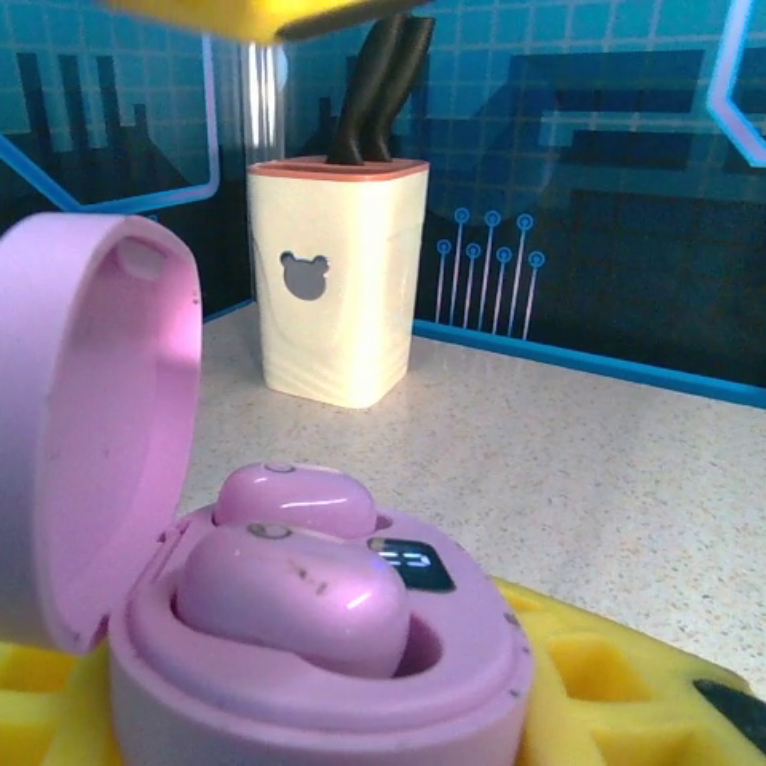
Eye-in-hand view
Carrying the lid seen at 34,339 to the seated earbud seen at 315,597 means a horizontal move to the right in the frame.
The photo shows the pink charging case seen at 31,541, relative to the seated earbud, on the left.
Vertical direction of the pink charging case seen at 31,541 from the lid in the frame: down
